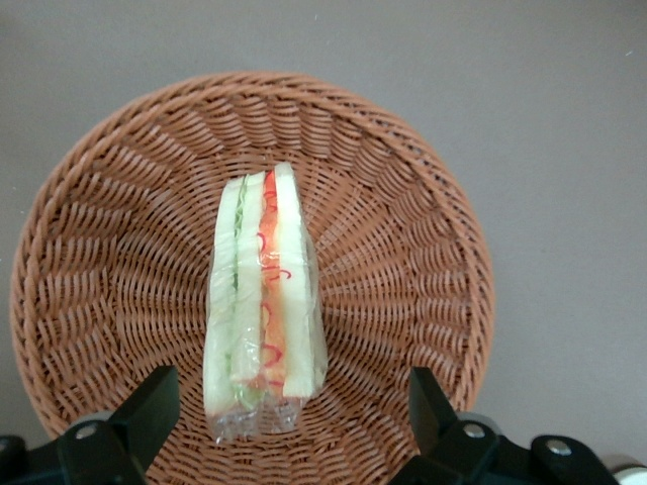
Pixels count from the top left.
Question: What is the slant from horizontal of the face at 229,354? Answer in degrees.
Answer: 27°

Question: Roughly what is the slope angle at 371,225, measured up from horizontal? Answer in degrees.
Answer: 4°

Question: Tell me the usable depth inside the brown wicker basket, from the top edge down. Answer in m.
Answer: 0.05 m

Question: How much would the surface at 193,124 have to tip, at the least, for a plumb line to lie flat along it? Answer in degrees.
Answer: 28°

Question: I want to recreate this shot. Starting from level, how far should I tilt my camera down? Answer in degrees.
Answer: 85°

